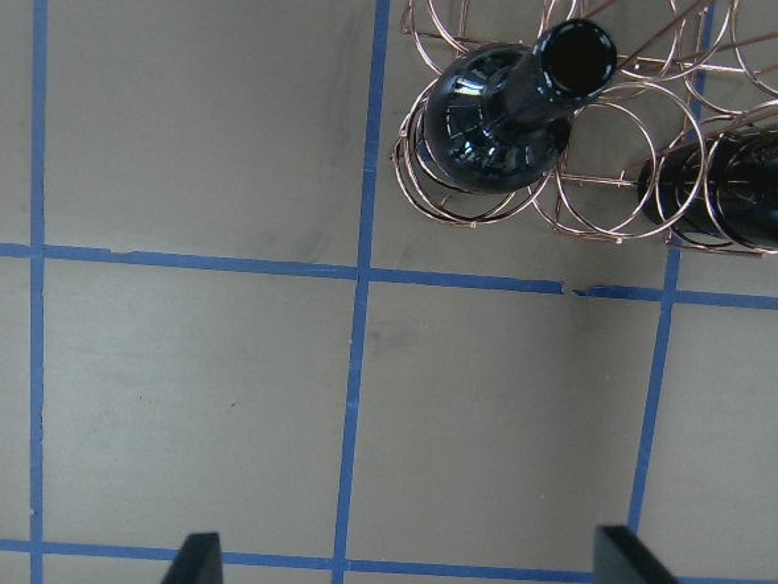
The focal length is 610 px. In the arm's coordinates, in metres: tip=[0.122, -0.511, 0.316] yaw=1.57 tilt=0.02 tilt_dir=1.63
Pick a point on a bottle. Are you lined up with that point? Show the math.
Bottle: pixel (503, 105)
Going straight down, the gripper lands at: (369, 355)
Gap right in the picture ~ 0.053 m
Gap up in the picture ~ 0.136 m
Picture right, in the arm's axes = (cos(yaw), sin(yaw)) = (cos(1.57), sin(1.57)) = (0.001, 1.000)
Picture up, in the arm's axes = (-sin(yaw), cos(yaw)) = (-1.000, 0.001)
Move = gap right * picture right + gap up * picture up = 0.053 * (0.001, 1.000) + 0.136 * (-1.000, 0.001) = (-0.136, 0.053) m
New position = tip + move = (0.122, -0.511) + (-0.136, 0.053) = (-0.014, -0.458) m
Length of the move = sqrt((-0.136)**2 + 0.053**2) = 0.146 m
Lined up (within 0.02 m)? 0.146 >= 0.02, so no
